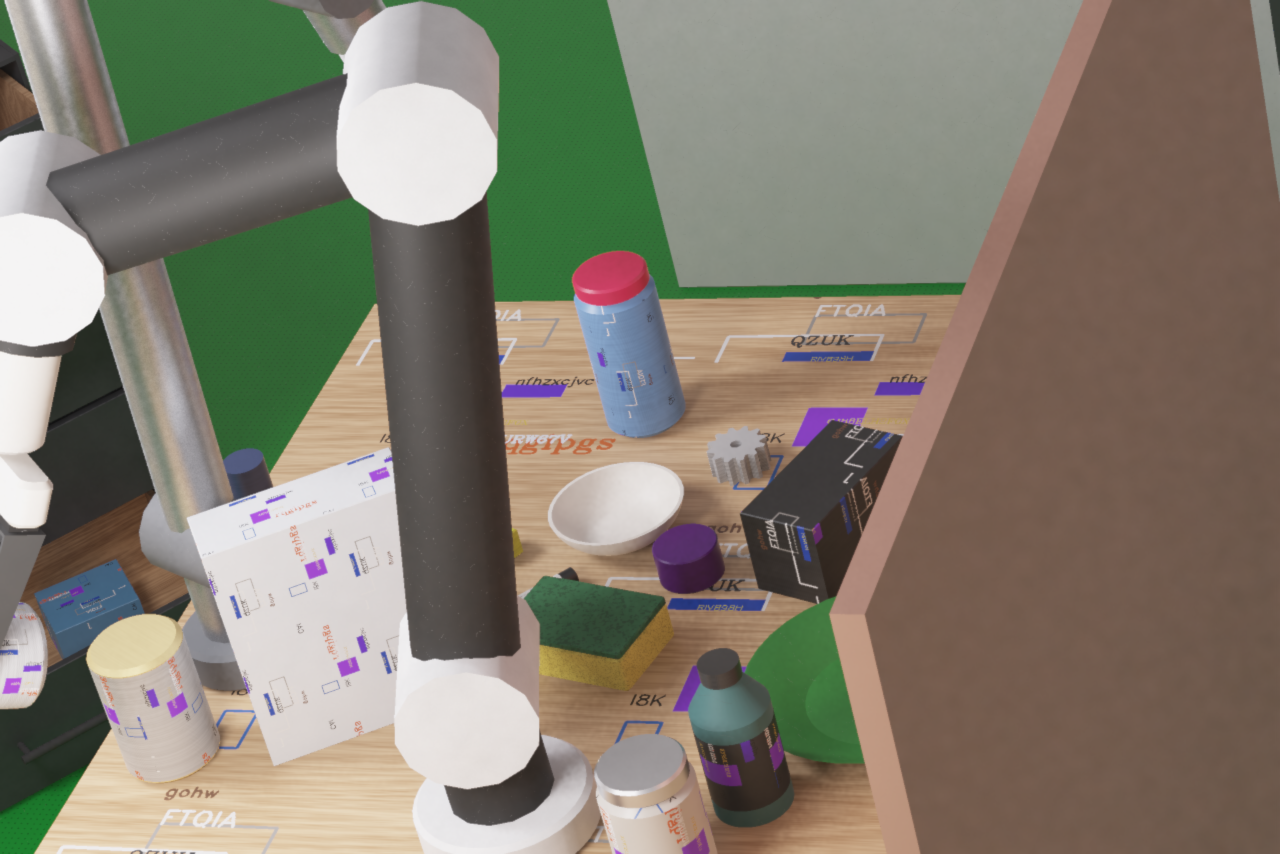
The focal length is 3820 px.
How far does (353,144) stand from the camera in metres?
2.370

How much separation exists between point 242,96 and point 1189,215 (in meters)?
3.108

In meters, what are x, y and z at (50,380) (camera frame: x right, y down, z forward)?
(-0.394, -0.031, 2.558)

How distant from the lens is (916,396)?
3.085m

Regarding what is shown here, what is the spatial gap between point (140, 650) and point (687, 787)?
18.86 inches

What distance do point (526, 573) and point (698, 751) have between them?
36.7 centimetres

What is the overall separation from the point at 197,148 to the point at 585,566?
2.170 ft

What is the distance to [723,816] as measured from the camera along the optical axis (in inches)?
105.97

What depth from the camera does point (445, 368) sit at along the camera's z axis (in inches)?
97.68

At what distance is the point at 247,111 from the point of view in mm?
2444

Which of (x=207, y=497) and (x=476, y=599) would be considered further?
(x=207, y=497)

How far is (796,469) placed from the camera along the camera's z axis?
290.6 cm

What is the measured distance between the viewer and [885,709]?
2097mm

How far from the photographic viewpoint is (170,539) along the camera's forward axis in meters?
2.902

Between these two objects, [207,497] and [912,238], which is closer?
[207,497]

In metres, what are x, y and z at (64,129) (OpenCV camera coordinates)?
(-0.408, -0.211, 2.711)

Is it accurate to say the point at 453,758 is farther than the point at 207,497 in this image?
No
